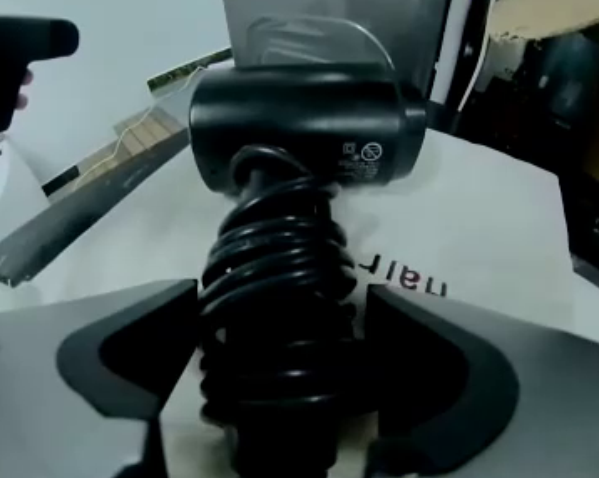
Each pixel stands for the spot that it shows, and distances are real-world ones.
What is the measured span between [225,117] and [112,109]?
72.05 inches

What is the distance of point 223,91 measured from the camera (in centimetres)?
9.8

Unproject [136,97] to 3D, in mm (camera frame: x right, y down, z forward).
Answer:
(-1131, -903, 1332)

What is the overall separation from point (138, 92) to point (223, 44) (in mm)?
781

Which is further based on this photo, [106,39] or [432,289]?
[106,39]

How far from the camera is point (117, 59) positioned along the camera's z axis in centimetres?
106.6

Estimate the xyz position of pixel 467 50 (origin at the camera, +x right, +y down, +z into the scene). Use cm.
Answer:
(24.8, -24.5, 25.4)

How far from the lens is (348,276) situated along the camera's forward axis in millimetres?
105

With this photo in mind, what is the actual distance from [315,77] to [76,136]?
1876mm

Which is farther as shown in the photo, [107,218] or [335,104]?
[107,218]

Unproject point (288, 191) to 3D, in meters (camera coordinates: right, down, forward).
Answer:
(-0.004, -0.019, 0.102)

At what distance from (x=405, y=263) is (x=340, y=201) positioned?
48 mm

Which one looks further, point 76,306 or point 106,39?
point 106,39

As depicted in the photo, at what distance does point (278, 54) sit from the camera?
1.404ft

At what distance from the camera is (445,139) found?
0.162 m

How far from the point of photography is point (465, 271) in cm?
11.8

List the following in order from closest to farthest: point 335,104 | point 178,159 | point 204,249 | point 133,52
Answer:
point 335,104, point 204,249, point 178,159, point 133,52

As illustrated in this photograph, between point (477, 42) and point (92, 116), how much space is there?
1918 mm

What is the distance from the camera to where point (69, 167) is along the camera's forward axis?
127.8cm

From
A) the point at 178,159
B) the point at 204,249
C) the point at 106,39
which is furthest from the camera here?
the point at 106,39

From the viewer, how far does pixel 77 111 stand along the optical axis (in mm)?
1095

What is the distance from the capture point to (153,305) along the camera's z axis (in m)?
0.086

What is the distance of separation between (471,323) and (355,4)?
1.349 ft
